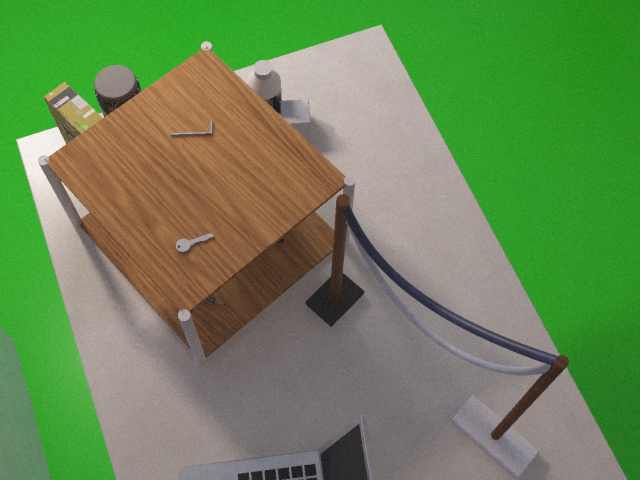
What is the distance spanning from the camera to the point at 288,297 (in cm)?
134.6

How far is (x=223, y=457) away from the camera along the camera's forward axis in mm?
1239

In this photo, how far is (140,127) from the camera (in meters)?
1.236

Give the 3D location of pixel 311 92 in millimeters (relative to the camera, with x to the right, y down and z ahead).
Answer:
(-15, -260, 1512)

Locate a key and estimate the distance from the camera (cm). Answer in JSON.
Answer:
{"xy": [189, 243], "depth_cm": 115.5}

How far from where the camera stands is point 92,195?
1.188 metres

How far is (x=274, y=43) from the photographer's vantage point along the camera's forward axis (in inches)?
101.68

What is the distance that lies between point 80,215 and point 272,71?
39.1 cm

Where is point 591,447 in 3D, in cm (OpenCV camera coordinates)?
(39.6, 30.3, 125.3)

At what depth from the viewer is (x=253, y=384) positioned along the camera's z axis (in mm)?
1285

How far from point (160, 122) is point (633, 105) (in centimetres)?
172.2

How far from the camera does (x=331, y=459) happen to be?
1.177m

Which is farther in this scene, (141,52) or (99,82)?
(141,52)

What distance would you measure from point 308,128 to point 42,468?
3.564 feet

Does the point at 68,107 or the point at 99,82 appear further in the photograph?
the point at 99,82

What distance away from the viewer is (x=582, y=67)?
256.2 centimetres

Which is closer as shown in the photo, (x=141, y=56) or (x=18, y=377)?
(x=18, y=377)

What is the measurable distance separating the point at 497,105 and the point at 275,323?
141.0cm
